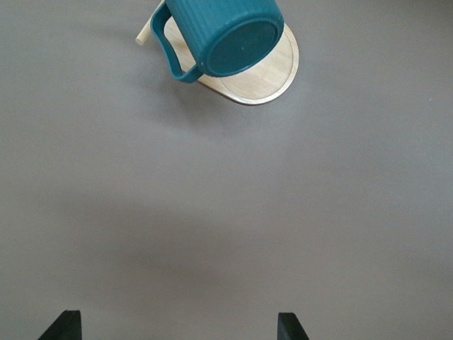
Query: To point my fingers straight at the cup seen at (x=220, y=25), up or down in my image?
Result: up
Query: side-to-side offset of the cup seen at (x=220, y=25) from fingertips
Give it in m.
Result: 0.024 metres right
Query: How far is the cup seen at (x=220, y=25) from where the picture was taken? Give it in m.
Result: 0.233 metres
